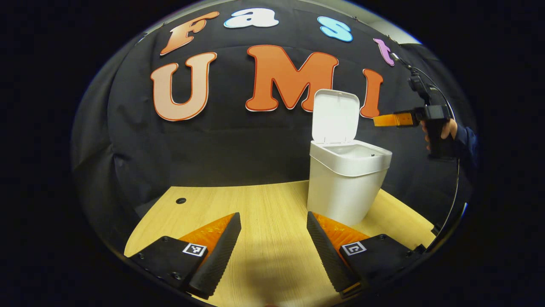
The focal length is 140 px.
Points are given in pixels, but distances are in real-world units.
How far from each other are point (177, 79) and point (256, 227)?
0.670m

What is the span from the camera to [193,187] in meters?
0.596

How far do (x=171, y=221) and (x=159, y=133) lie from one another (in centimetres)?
40.8

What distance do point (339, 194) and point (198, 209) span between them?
1.706 feet

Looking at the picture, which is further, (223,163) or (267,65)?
(223,163)

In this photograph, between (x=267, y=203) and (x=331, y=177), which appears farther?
(x=267, y=203)

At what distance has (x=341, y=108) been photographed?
0.390 meters

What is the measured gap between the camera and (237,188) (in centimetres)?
63.7

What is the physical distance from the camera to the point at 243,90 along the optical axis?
0.413m

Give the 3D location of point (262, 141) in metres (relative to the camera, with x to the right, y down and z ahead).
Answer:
(-0.036, -0.069, 0.534)

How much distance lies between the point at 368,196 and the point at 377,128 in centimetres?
48.8

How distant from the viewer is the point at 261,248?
32.5 cm

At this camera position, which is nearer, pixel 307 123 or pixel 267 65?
pixel 267 65

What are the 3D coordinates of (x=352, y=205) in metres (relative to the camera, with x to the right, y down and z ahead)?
(0.226, 0.156, 0.310)

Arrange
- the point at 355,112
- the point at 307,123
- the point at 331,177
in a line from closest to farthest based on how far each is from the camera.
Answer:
1. the point at 331,177
2. the point at 355,112
3. the point at 307,123

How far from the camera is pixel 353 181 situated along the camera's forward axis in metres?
0.275

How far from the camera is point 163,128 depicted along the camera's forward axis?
41.2 cm

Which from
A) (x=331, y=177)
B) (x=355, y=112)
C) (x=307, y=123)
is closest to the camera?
(x=331, y=177)

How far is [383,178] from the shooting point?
0.312 meters

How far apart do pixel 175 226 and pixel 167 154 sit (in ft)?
1.127

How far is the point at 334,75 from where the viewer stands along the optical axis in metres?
0.424

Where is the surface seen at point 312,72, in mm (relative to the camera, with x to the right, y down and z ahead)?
(154, -365, 410)

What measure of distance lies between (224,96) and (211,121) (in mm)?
114
